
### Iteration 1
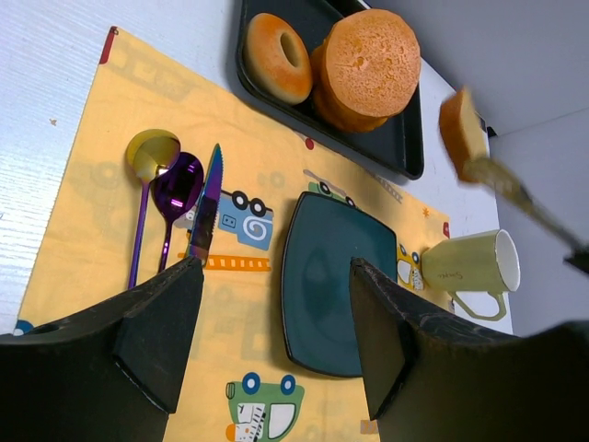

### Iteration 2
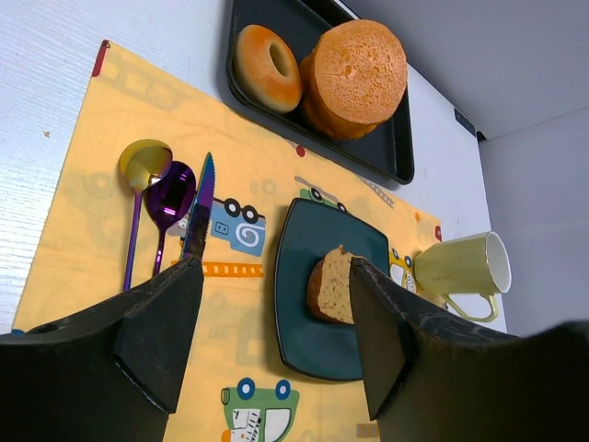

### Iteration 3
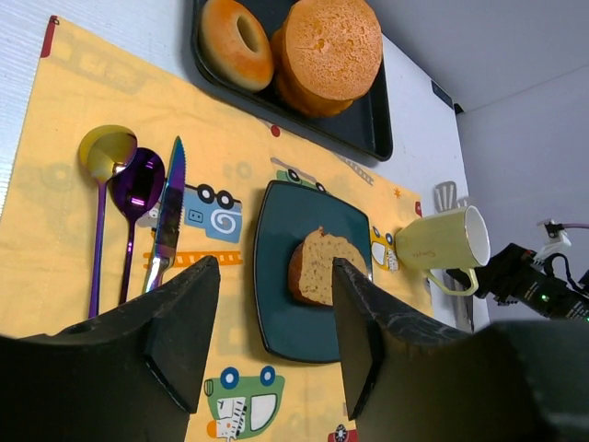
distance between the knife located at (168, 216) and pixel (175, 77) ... 13.6 cm.
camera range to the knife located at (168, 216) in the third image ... 30.4 cm.
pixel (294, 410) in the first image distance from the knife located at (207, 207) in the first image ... 20.7 cm.
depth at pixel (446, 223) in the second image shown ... 65.9 cm.
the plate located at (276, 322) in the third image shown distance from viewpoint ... 33.6 cm.
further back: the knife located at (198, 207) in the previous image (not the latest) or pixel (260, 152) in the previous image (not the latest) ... Pixel (260, 152) in the previous image (not the latest).
